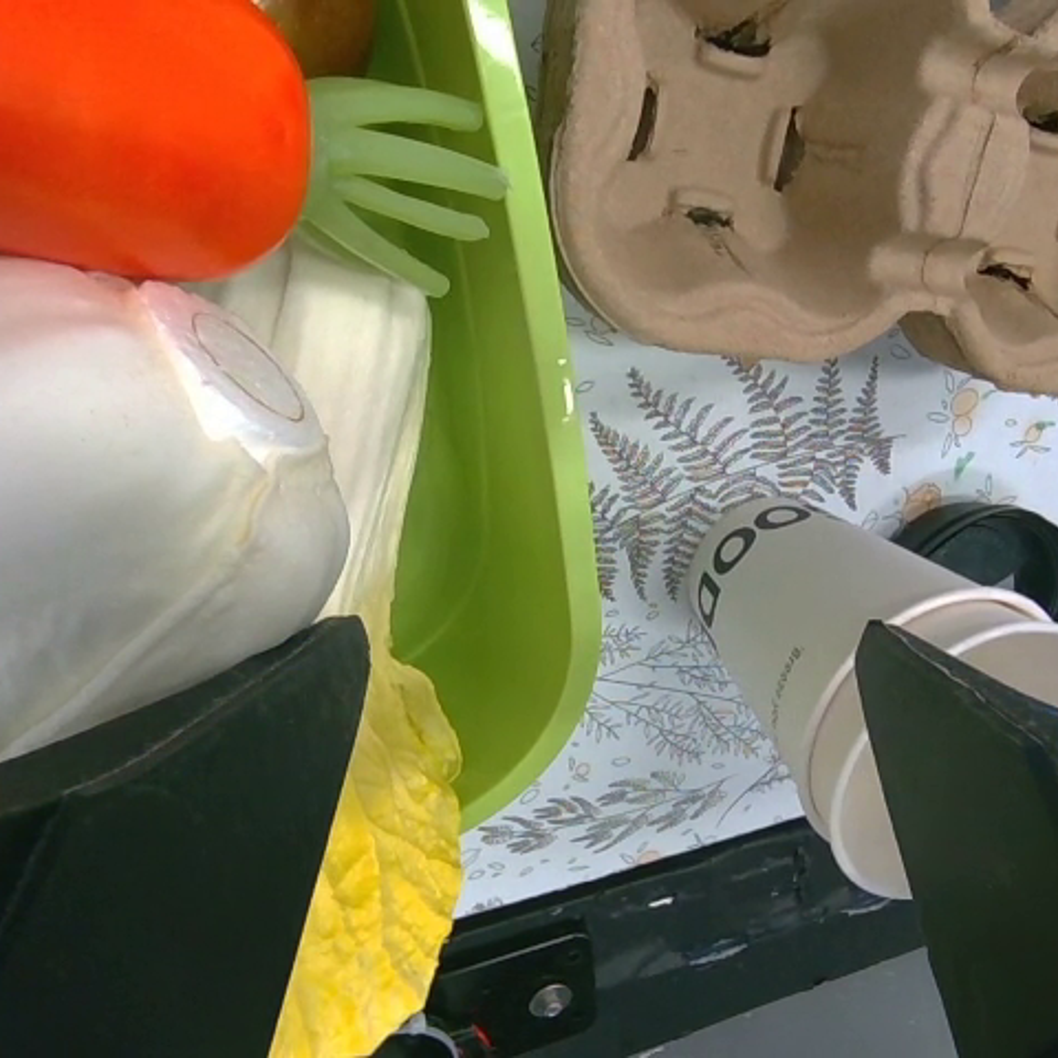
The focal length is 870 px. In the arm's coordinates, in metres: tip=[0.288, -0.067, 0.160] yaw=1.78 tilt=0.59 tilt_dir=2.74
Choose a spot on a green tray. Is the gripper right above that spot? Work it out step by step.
Green tray: at (497, 616)
Where the gripper would land: (469, 445)
Error right in the image: about 0.003 m
Error up in the image: about -0.052 m
Image right, in the arm's axes = (cos(yaw), sin(yaw)) = (cos(1.78), sin(1.78)) = (-0.208, 0.978)
Image up, in the arm's axes = (-sin(yaw), cos(yaw)) = (-0.978, -0.208)
Move = error right * image right + error up * image up = 0.003 * (-0.208, 0.978) + (-0.052) * (-0.978, -0.208) = (0.050, 0.014) m
Goal = tip + move = (0.288, -0.067) + (0.050, 0.014) = (0.338, -0.053) m
Distance to move = sqrt(0.050^2 + 0.014^2) = 0.052 m
Lined up (within 0.02 m)? 0.052 >= 0.02, so no
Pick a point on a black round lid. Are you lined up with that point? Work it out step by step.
Black round lid: at (997, 545)
Where the gripper would land: (469, 445)
Error right in the image: about 0.215 m
Error up in the image: about -0.066 m
Image right, in the arm's axes = (cos(yaw), sin(yaw)) = (cos(1.78), sin(1.78)) = (-0.208, 0.978)
Image up, in the arm's axes = (-sin(yaw), cos(yaw)) = (-0.978, -0.208)
Move = error right * image right + error up * image up = 0.215 * (-0.208, 0.978) + (-0.066) * (-0.978, -0.208) = (0.020, 0.224) m
Goal = tip + move = (0.288, -0.067) + (0.020, 0.224) = (0.308, 0.157) m
Distance to move = sqrt(0.020^2 + 0.224^2) = 0.225 m
Lined up (within 0.02 m)? 0.225 >= 0.02, so no
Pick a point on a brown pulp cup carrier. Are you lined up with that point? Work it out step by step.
Brown pulp cup carrier: at (1026, 232)
Where the gripper would land: (469, 445)
Error right in the image: about 0.182 m
Error up in the image: about 0.057 m
Image right, in the arm's axes = (cos(yaw), sin(yaw)) = (cos(1.78), sin(1.78)) = (-0.208, 0.978)
Image up, in the arm's axes = (-sin(yaw), cos(yaw)) = (-0.978, -0.208)
Move = error right * image right + error up * image up = 0.182 * (-0.208, 0.978) + 0.057 * (-0.978, -0.208) = (-0.094, 0.166) m
Goal = tip + move = (0.288, -0.067) + (-0.094, 0.166) = (0.194, 0.099) m
Distance to move = sqrt((-0.094)^2 + 0.166^2) = 0.191 m
Lined up (within 0.02 m)? 0.191 >= 0.02, so no
